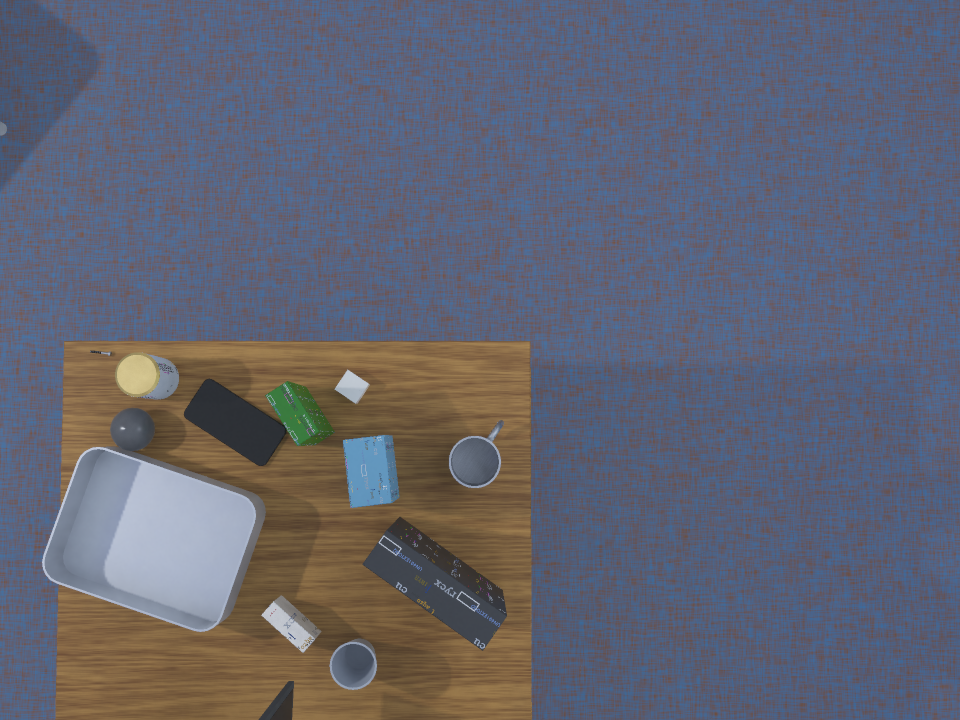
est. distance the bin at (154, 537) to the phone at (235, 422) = 0.7 feet
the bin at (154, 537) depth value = 6.0 feet
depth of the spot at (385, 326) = 8.4 feet
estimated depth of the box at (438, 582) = 5.1 feet
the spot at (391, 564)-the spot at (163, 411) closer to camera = the spot at (391, 564)
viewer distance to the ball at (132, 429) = 5.9 feet
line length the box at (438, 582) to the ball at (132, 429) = 1.8 feet
